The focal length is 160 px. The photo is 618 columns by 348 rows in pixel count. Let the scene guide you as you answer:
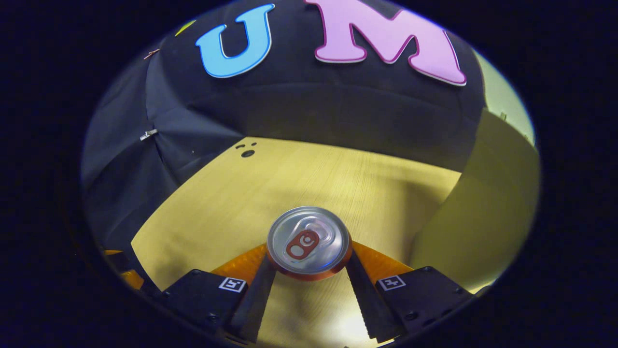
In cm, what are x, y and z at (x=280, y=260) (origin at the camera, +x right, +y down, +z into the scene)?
(-1.7, 5.7, 8.1)

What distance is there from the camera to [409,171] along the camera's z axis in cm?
39.9

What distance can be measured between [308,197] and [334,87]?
317 millimetres

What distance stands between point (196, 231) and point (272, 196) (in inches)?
9.18

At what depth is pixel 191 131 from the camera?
22.43 inches

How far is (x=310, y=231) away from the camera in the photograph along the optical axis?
3.66 inches

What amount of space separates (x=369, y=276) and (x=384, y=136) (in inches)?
16.89

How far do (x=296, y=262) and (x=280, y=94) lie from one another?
1.509ft

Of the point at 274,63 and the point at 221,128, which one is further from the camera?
the point at 221,128

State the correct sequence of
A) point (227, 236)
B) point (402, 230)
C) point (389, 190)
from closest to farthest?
point (402, 230), point (227, 236), point (389, 190)

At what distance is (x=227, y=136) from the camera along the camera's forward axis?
648 mm

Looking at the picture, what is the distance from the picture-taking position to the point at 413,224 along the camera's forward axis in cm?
26.7

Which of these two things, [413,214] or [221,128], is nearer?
[413,214]

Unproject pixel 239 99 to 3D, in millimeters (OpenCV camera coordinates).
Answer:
(-243, -314, 436)

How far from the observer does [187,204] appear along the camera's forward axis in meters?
0.363

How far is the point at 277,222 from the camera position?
99mm

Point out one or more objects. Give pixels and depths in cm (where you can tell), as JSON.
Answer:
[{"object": "pop can", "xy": [309, 241], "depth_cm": 8.8}, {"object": "garbage bin", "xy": [483, 217]}, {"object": "yellow wooden desktop", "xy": [270, 194], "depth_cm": 38.4}]

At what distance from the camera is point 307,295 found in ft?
0.600
